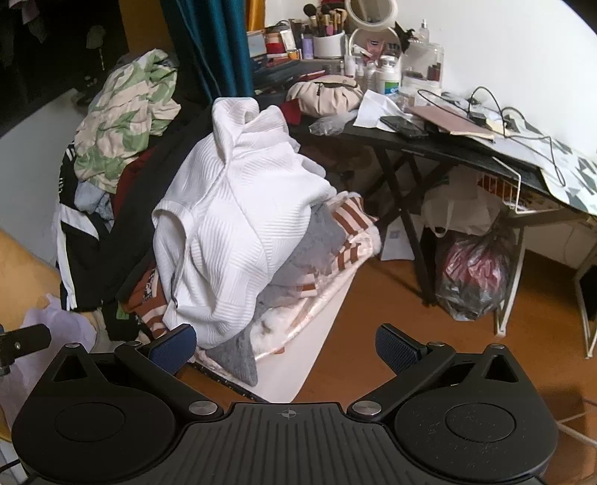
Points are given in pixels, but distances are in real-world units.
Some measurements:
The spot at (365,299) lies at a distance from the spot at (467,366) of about 116 cm.
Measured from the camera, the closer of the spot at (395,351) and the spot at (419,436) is the spot at (419,436).
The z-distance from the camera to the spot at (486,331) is 100 cm.
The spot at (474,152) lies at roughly 60 cm from the camera.
